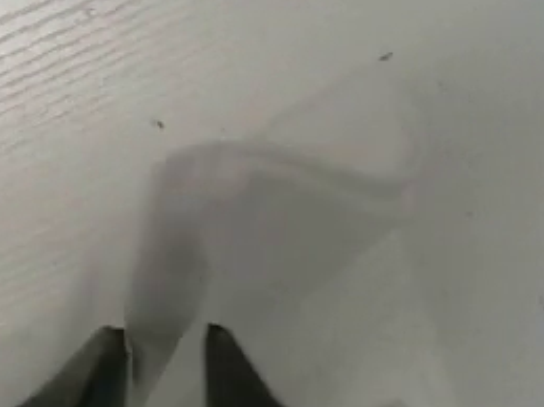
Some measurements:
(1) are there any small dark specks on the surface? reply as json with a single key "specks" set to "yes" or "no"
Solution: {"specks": "yes"}
(2) Can you tell if the spot at (263, 191) is more than 500mm away from the camera?
Solution: No.
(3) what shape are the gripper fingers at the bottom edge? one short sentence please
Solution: they taper upward to narrow, blunt tips.
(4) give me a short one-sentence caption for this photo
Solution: a gripper reaches toward a blurry, grayish shape on a pale surface.
